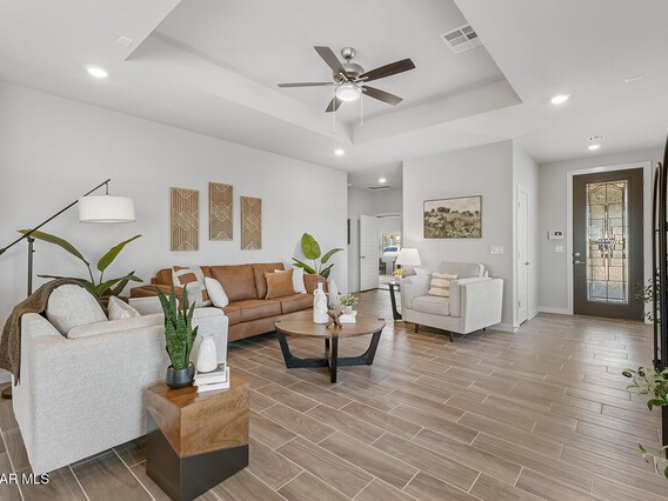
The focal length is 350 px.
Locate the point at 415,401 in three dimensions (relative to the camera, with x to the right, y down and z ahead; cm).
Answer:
(64, 118, 272)

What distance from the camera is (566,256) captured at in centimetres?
594

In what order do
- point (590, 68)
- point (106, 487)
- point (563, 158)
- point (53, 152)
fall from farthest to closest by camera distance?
point (563, 158) > point (53, 152) > point (590, 68) > point (106, 487)

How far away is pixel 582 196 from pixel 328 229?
4.47 metres

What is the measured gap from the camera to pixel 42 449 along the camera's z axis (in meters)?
1.76

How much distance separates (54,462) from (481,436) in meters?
2.40

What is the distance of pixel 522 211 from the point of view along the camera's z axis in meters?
5.32

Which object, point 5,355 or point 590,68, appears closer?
point 5,355

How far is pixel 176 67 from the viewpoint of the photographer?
10.5 feet

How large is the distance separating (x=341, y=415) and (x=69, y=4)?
3246 millimetres

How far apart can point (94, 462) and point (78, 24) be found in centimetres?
282

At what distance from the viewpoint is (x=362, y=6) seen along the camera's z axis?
8.48 ft

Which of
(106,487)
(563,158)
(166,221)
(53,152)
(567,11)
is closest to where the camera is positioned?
(106,487)

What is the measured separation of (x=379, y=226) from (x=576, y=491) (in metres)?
8.41

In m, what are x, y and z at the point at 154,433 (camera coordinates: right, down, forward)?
(-0.95, 0.97, 1.89)

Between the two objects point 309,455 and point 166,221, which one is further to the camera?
point 166,221

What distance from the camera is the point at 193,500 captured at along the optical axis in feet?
5.69

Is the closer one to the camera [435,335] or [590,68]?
[590,68]

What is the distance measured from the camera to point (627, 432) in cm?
226

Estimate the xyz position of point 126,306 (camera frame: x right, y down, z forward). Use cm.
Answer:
(-146, 39, 252)

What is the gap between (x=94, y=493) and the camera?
5.87ft

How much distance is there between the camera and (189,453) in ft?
5.61

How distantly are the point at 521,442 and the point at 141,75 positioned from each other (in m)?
4.11
